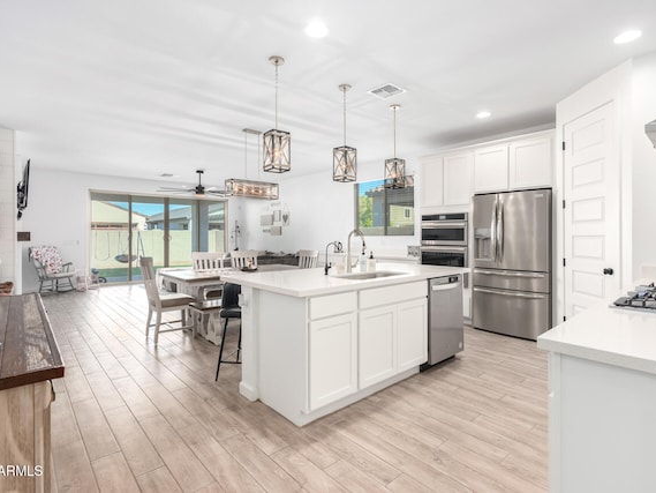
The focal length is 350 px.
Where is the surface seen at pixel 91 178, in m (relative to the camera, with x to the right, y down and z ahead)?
(-5.35, -1.54, 8.07)

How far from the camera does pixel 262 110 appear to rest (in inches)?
157

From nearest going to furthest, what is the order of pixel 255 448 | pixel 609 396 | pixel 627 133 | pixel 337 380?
pixel 609 396 → pixel 255 448 → pixel 337 380 → pixel 627 133

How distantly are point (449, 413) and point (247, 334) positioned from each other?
1.55 meters

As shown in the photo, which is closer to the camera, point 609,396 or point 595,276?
point 609,396

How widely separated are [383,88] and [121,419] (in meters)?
3.46

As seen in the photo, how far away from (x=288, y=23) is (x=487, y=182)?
323 centimetres

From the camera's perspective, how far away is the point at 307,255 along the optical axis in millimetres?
6338

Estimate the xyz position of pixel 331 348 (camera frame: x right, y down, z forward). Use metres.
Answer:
(0.02, 0.68, 2.39)

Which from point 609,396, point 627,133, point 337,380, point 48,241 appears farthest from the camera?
point 48,241

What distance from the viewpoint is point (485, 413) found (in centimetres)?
244

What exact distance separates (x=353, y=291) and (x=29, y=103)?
4013 mm

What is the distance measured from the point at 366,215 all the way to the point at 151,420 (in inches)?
207

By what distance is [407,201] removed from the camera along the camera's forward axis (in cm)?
615

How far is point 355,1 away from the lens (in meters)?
2.18

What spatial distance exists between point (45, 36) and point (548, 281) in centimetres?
509

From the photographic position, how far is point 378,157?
650 centimetres

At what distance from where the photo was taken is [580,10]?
2263 millimetres

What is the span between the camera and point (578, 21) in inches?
93.4

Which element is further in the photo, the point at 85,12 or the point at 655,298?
the point at 85,12

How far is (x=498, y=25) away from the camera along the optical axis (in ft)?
7.96

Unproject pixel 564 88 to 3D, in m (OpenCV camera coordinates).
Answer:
(2.30, -1.54, 3.44)

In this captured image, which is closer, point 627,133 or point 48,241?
point 627,133
